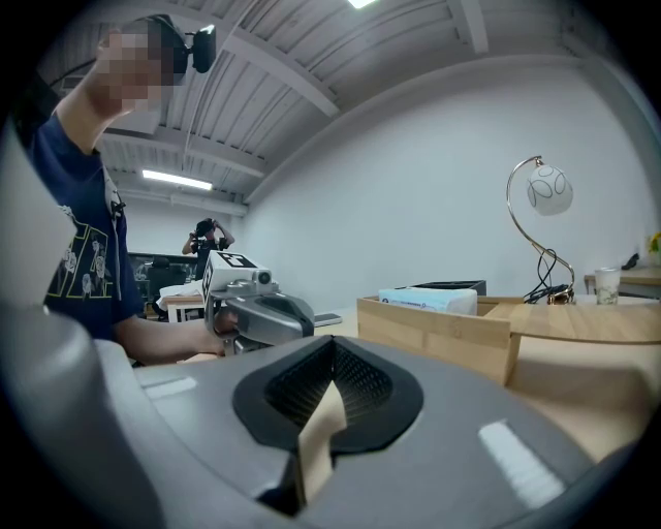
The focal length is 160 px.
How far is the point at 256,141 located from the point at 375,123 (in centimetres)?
209.0

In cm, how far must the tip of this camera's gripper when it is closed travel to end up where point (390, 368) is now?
5.7

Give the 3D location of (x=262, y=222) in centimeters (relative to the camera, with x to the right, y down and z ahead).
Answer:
(-134.6, -69.6, 288.1)

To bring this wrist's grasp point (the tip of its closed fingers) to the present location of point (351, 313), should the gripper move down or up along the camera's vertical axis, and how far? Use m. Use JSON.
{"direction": "down", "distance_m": 0.190}

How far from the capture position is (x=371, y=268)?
140.5 cm

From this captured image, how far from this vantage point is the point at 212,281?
0.17 m

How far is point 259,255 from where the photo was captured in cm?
290.0

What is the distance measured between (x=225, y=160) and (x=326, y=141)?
1854mm

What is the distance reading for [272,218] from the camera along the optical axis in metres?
2.65

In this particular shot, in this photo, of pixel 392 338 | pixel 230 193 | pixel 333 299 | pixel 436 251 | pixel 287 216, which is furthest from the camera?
pixel 230 193

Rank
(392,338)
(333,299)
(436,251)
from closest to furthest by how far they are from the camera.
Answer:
(392,338) < (436,251) < (333,299)

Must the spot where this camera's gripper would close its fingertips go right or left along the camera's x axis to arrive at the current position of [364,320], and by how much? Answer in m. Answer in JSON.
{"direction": "right", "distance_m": 0.076}

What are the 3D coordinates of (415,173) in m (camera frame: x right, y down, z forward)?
(0.719, -0.725, 1.139)

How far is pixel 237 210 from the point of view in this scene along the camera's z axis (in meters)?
3.56

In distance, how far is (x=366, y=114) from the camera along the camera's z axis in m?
1.45

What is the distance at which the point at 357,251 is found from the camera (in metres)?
1.50

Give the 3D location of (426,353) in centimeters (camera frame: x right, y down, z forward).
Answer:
(12.1, 12.3, 16.3)

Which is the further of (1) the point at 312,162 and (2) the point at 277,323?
(1) the point at 312,162

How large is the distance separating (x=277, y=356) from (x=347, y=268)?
1.51 metres

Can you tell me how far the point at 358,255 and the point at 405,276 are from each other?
47.9 centimetres

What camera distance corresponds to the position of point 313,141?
1957 mm

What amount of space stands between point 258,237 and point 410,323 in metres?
3.25

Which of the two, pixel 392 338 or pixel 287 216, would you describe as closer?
pixel 392 338

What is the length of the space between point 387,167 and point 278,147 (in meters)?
2.25

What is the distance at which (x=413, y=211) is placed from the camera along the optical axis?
3.818 feet

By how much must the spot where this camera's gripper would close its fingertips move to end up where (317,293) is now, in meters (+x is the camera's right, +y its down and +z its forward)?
(-0.158, 0.379, 1.733)

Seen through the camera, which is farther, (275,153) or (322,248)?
(275,153)
